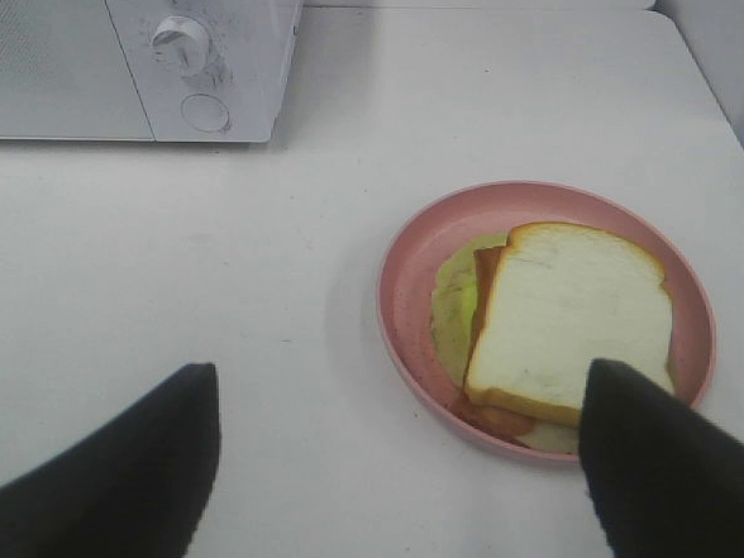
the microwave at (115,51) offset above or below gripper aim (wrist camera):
Up by 38 mm
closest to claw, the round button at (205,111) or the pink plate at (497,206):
The pink plate
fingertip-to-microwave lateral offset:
Left by 194 mm
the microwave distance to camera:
451 mm
